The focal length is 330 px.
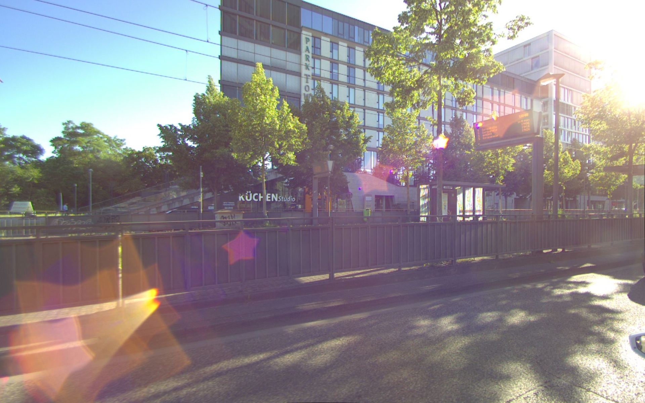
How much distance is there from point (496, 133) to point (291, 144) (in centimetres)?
1017

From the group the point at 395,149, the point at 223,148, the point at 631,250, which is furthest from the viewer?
the point at 223,148

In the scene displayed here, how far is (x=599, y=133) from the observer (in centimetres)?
1211

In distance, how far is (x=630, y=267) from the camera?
719cm

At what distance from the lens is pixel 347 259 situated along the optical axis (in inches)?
213

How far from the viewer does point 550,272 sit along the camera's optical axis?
7141 millimetres

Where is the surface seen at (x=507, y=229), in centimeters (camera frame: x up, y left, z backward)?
(-58, -419, -760)

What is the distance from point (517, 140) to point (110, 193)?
6984cm

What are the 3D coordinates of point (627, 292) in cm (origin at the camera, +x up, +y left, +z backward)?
(-151, -535, -585)

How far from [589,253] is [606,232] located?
1774 mm

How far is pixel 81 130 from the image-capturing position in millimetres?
59212

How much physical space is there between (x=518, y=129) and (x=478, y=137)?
1.22 meters

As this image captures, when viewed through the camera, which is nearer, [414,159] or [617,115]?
[617,115]

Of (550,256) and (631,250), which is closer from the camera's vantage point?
(631,250)

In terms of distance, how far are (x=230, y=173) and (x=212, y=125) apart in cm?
463

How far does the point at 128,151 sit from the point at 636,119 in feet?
226

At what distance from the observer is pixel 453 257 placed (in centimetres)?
679

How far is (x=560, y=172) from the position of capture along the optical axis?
1241 inches

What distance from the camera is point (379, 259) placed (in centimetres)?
570

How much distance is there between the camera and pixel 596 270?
25.2 feet

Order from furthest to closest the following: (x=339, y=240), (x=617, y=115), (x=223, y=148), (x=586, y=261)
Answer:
(x=223, y=148)
(x=617, y=115)
(x=586, y=261)
(x=339, y=240)

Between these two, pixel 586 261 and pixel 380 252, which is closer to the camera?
pixel 380 252

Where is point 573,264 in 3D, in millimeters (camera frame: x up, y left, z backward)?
(-1352, -5806, -7718)
